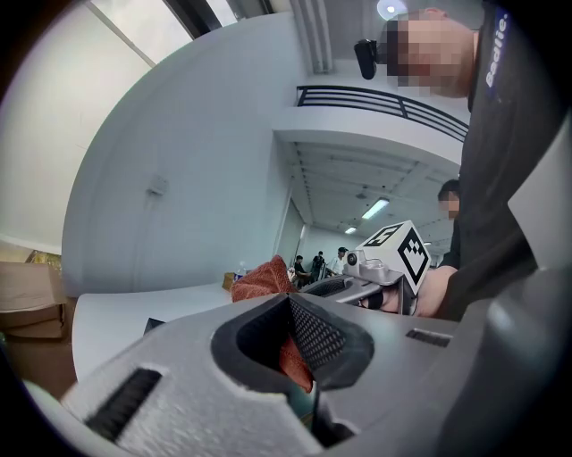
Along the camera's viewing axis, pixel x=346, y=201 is 311.2 centimeters out.
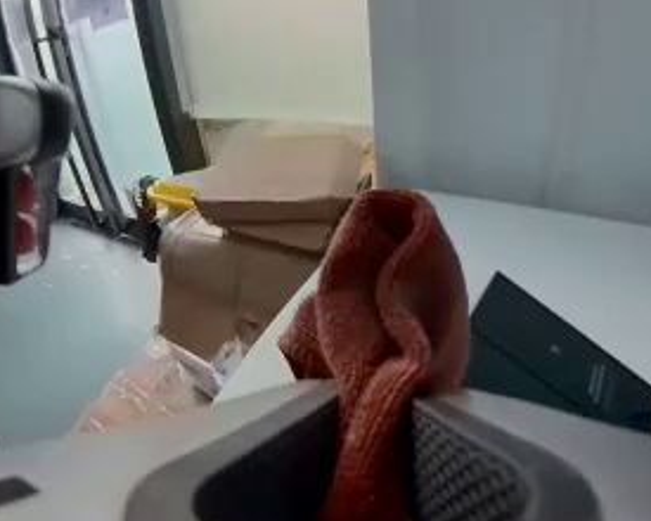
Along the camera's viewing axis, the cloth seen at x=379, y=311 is 10.5 centimeters out.
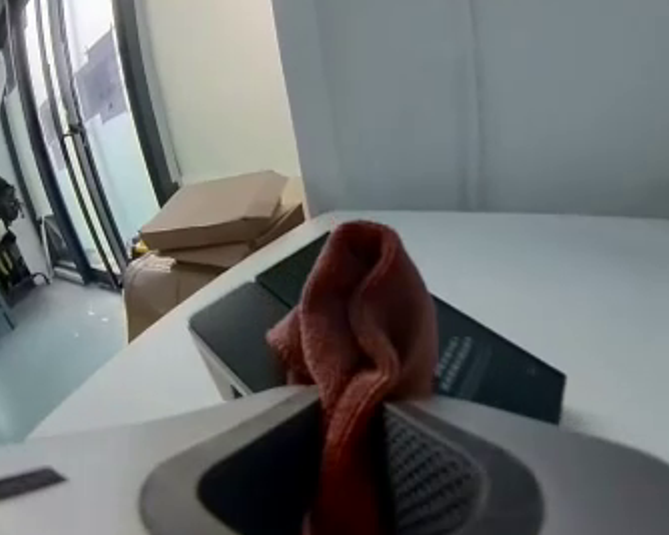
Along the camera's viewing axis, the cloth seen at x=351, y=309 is 10.7 centimeters out.
